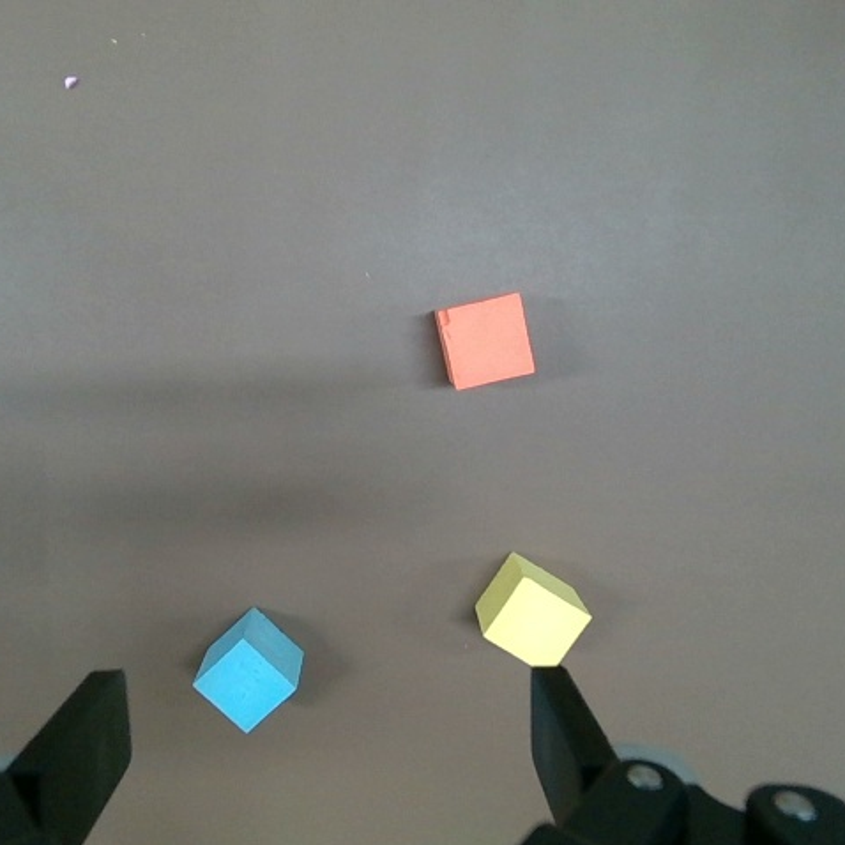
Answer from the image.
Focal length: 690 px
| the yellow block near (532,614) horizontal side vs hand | Right. |
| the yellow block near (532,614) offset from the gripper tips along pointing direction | 13.8 in. |
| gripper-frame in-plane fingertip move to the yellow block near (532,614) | Right by 5.3 in; down by 5.0 in. |
